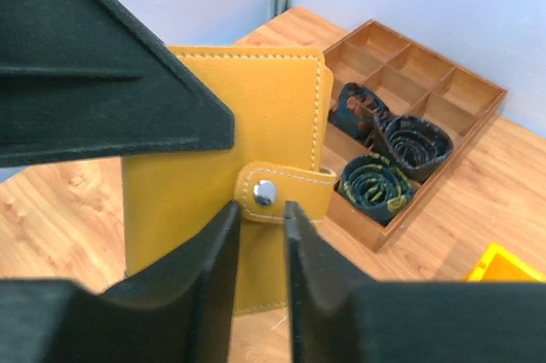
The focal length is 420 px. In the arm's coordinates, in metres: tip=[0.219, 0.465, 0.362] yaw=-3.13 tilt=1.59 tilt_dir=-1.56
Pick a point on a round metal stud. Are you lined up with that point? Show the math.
Round metal stud: at (265, 192)
Spot straight below the gripper: (263, 212)
Gap right in the picture ~ 0.001 m
Gap up in the picture ~ 0.001 m
Picture right, in the arm's axes = (cos(yaw), sin(yaw)) = (cos(-3.13), sin(-3.13)) = (-1.000, -0.012)
Picture up, in the arm's axes = (-sin(yaw), cos(yaw)) = (0.012, -1.000)
Move = gap right * picture right + gap up * picture up = 0.001 * (-1.000, -0.012) + 0.001 * (0.012, -1.000) = (-0.001, -0.001) m
New position = tip + move = (0.219, 0.465) + (-0.001, -0.001) = (0.218, 0.464) m
Length of the move = sqrt((-0.001)**2 + (-0.001)**2) = 0.001 m
Lined up (within 0.02 m)? 0.001 < 0.02, so yes
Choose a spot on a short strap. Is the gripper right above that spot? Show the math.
Short strap: at (299, 189)
Spot straight below the gripper: (263, 212)
Gap right in the picture ~ 0.013 m
Gap up in the picture ~ 0.006 m
Picture right, in the arm's axes = (cos(yaw), sin(yaw)) = (cos(-3.13), sin(-3.13)) = (-1.000, -0.012)
Picture up, in the arm's axes = (-sin(yaw), cos(yaw)) = (0.012, -1.000)
Move = gap right * picture right + gap up * picture up = 0.013 * (-1.000, -0.012) + 0.006 * (0.012, -1.000) = (-0.013, -0.006) m
New position = tip + move = (0.219, 0.465) + (-0.013, -0.006) = (0.206, 0.459) m
Length of the move = sqrt((-0.013)**2 + (-0.006)**2) = 0.014 m
Lined up (within 0.02 m)? 0.014 < 0.02, so yes
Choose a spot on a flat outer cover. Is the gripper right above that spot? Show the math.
Flat outer cover: at (260, 111)
Spot straight below the gripper: (263, 212)
Gap right in the picture ~ -0.002 m
Gap up in the picture ~ 0.022 m
Picture right, in the arm's axes = (cos(yaw), sin(yaw)) = (cos(-3.13), sin(-3.13)) = (-1.000, -0.012)
Picture up, in the arm's axes = (-sin(yaw), cos(yaw)) = (0.012, -1.000)
Move = gap right * picture right + gap up * picture up = -0.002 * (-1.000, -0.012) + 0.022 * (0.012, -1.000) = (0.002, -0.022) m
New position = tip + move = (0.219, 0.465) + (0.002, -0.022) = (0.221, 0.443) m
Length of the move = sqrt(0.002**2 + (-0.022)**2) = 0.022 m
Lined up (within 0.02 m)? 0.022 >= 0.02, so no
